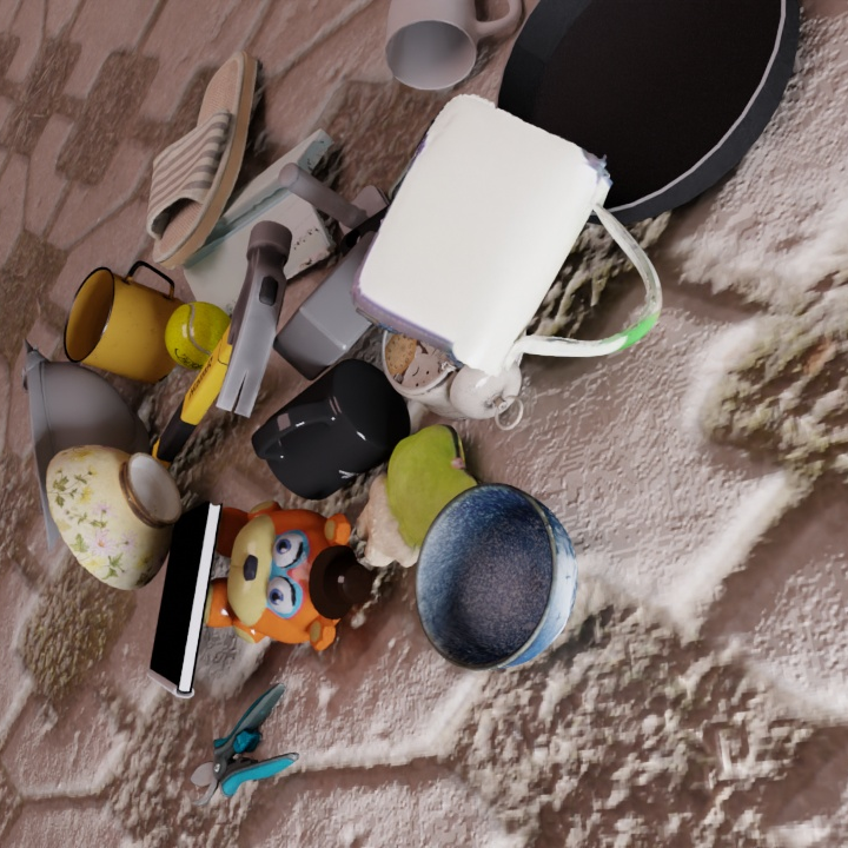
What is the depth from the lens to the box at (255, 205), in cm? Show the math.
Edges: (183, 270), (329, 156)
Real size across the view ≈ 17.4 cm
Apparent size = sqrt((329 - 183)^2 + (270 - 156)^2) = 185 px
Focal length ≈ 1080 px
Depth = focal length * real size / apparent size = 1080 * 17.4 / 185 = 101.6 cm
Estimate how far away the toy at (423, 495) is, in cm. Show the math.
Edges: (461, 437), (362, 560)
Real size across the view ≈ 11.2 cm
Apparent size = sqrt((461 - 362)^2 + (560 - 437)^2) = 158 px
Depth = focal length * real size / apparent size = 1080 * 11.2 / 158 = 76.6 cm
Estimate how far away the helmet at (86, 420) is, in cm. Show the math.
Edges: (26, 343), (58, 537)
Real size across the view ≈ 20.3 cm
Apparent size = sqrt((58 - 26)^2 + (537 - 343)^2) = 197 px
Depth = focal length * real size / apparent size = 1080 * 20.3 / 197 = 111.3 cm
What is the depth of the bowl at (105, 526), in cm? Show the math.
Edges: (113, 448), (113, 588)
Real size across the view ≈ 12.5 cm
Apparent size = 588 - 448 = 140 px
Depth = focal length * real size / apparent size = 1080 * 12.5 / 140 = 96.4 cm
